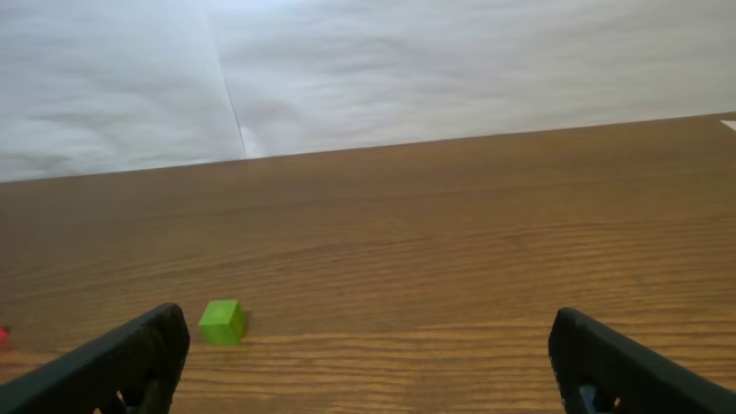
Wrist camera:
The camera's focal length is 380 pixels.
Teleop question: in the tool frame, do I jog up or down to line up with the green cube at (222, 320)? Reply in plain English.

It's down in the gripper's frame.

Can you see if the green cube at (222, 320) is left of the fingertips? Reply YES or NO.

YES

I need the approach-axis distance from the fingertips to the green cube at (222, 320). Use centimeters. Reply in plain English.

15.9 centimetres.

